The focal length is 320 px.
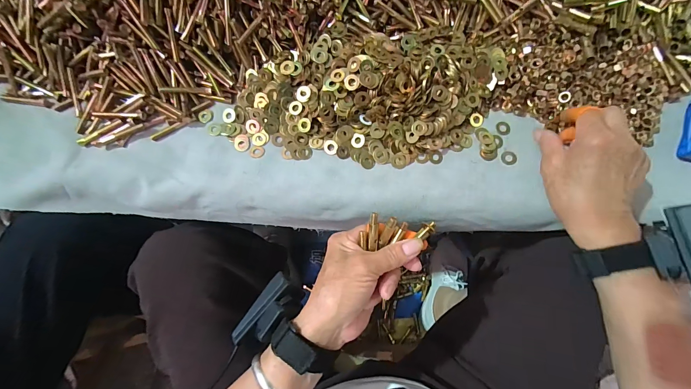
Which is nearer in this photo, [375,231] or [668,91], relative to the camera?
[375,231]

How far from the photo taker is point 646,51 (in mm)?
370

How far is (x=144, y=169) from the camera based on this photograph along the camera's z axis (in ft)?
1.225

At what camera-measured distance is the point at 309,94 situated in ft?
1.217

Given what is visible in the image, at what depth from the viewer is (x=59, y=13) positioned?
354mm

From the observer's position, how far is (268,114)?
38.0cm

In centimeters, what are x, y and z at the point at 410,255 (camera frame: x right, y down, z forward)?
(6.0, 5.6, 29.5)

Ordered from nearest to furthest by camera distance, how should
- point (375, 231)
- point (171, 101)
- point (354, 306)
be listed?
point (354, 306), point (375, 231), point (171, 101)

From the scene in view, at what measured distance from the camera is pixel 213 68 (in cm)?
38.0

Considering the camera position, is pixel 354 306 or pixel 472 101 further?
pixel 472 101

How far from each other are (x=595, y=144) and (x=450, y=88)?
0.486 ft

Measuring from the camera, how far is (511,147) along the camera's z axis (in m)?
0.369

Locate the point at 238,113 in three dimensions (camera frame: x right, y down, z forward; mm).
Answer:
(-128, -98, 387)

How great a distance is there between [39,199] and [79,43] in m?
0.191

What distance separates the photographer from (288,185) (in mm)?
365

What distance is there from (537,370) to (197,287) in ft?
1.347

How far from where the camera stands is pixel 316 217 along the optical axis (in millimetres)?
392

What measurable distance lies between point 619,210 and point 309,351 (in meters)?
0.290

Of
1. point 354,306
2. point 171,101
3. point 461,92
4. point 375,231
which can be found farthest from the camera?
point 171,101

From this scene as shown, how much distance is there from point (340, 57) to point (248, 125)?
133 mm

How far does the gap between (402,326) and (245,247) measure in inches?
20.42

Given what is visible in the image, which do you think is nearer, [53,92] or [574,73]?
[574,73]

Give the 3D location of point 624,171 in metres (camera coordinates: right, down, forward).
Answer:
(0.243, -0.020, 0.274)
